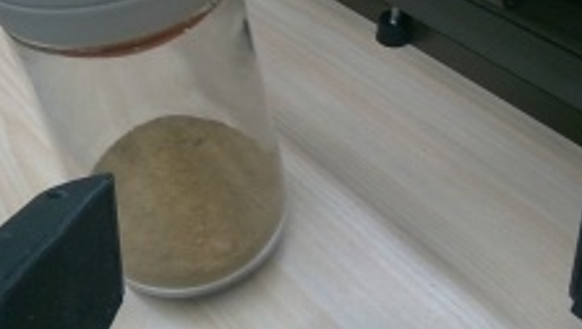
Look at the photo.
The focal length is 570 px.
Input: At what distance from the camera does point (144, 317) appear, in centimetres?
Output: 16.5 centimetres
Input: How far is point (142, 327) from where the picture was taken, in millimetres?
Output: 163 millimetres
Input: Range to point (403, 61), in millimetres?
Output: 236 millimetres
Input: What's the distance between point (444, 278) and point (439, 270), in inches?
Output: 0.1 inches
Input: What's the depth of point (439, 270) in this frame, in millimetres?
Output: 172 millimetres
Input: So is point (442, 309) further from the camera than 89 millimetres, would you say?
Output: Yes
